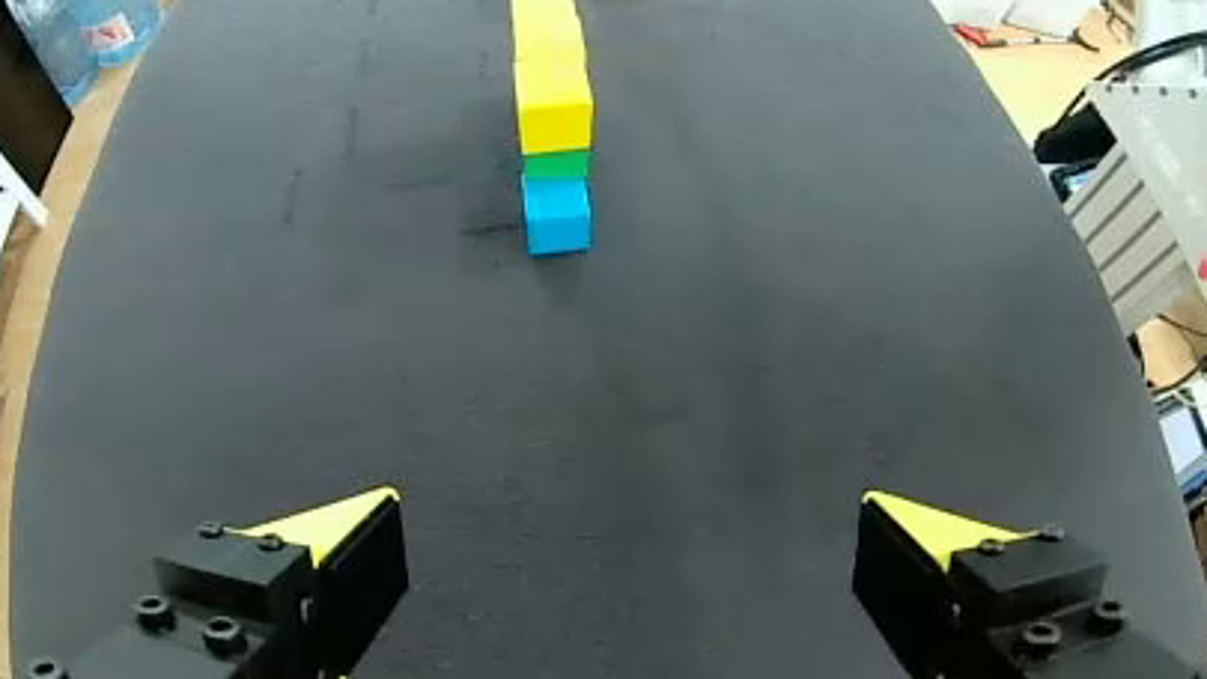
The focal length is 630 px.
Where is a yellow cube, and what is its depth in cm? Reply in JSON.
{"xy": [549, 87], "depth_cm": 25.5}
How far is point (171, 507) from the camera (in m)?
0.229
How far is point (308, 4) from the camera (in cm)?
42.5
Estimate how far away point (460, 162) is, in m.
0.347
